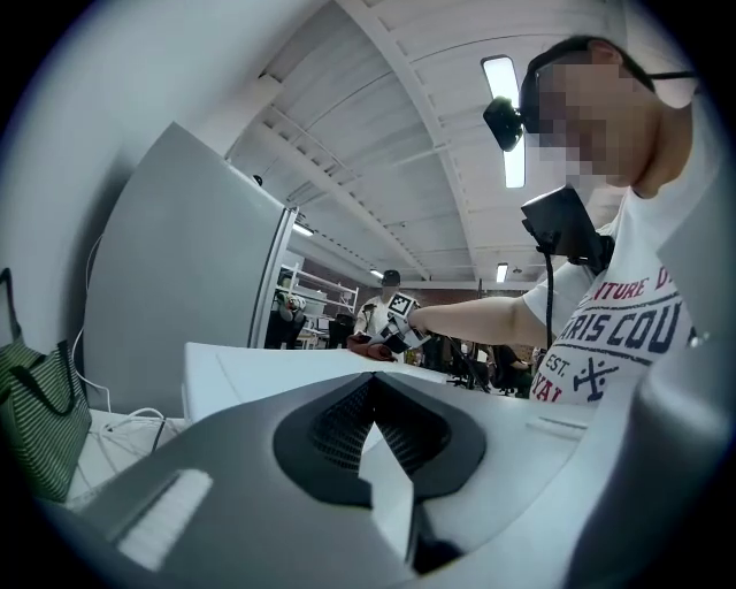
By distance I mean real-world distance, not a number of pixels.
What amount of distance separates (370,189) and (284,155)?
1246mm

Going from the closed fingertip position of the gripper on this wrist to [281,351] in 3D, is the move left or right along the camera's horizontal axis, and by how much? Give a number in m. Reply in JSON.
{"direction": "left", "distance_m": 0.205}

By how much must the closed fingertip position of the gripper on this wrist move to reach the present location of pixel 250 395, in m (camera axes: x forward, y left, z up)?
(0.040, 0.137, -0.060)

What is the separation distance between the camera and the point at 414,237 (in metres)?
3.441

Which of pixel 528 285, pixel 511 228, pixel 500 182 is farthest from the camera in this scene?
pixel 528 285

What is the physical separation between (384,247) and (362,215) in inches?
54.71

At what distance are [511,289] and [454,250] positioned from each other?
204.2cm

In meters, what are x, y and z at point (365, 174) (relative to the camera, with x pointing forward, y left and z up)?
(2.025, 0.051, 1.537)

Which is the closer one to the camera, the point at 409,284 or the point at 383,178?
the point at 383,178

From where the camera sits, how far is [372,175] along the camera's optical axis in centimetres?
200.4

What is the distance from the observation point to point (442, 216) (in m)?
2.620

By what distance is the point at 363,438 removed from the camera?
0.092m

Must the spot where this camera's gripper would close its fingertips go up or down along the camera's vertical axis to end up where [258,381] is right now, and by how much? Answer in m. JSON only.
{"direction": "down", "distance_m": 0.064}

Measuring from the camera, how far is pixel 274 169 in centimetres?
204.0

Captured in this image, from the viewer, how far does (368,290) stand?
4810 mm

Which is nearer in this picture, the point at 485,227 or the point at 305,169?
the point at 305,169

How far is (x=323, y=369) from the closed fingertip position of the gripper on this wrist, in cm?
23.1

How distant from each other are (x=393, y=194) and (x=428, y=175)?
61.6 cm

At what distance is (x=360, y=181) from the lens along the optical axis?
7.049 ft

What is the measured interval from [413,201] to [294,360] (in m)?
2.721

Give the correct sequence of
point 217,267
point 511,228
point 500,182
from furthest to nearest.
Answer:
point 511,228, point 500,182, point 217,267

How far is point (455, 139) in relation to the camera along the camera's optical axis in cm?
127.7

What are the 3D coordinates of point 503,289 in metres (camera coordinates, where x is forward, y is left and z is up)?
(3.928, -3.547, 0.050)

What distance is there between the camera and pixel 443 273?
453.1 centimetres

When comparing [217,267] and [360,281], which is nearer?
[217,267]

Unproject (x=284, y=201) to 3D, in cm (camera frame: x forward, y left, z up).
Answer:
(283.9, 157.1, 166.7)

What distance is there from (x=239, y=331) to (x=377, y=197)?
2.594 metres
